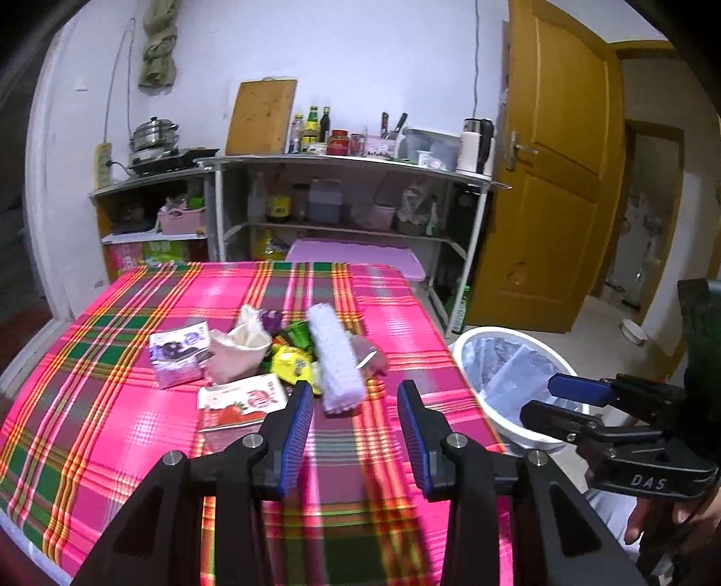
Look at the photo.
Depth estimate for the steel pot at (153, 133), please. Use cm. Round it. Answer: Around 89 centimetres.
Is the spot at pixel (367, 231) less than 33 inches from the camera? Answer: No
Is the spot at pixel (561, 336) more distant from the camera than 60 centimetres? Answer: Yes
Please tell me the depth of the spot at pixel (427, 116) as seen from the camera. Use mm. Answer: Looks like 1104 millimetres.
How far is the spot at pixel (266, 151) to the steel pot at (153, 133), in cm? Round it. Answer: Around 66 centimetres.
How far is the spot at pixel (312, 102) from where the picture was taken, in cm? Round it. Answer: It's roughly 105 centimetres from the lens.
